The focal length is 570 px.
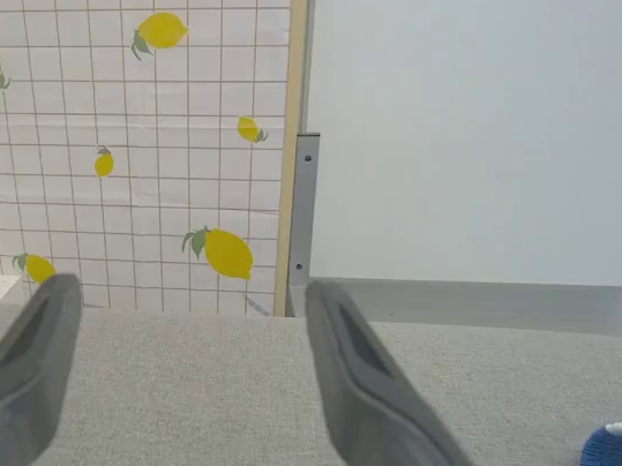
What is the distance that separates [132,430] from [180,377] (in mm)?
57

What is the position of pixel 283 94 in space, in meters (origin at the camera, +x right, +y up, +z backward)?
(-0.041, 0.201, -0.842)

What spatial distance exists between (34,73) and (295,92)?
0.394 meters

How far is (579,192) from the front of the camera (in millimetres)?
1094

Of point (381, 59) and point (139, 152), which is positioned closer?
point (139, 152)

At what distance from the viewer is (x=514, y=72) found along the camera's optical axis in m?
1.005

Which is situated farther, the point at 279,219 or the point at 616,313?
the point at 616,313

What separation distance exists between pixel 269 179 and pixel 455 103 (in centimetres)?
34.4

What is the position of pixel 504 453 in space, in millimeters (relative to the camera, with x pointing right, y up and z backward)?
(99, -116, -327)

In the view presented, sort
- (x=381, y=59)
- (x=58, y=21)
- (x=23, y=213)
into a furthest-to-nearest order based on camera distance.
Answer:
(x=381, y=59), (x=23, y=213), (x=58, y=21)

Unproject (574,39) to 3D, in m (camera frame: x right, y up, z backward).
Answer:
(0.396, 0.299, -0.996)

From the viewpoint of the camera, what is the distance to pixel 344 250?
3.606ft

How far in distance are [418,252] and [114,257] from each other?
1.802ft

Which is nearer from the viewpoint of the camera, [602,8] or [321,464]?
[321,464]

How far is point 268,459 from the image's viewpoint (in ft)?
0.977

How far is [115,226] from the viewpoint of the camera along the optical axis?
893 mm

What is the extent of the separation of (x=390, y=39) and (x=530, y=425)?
2.422 feet

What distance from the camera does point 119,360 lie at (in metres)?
0.368

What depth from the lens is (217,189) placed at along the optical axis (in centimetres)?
88.3

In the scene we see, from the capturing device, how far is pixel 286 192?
89.2 centimetres

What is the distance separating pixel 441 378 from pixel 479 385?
22mm

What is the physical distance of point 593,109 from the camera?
1.041m

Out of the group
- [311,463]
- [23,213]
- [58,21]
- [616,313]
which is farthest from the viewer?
[616,313]
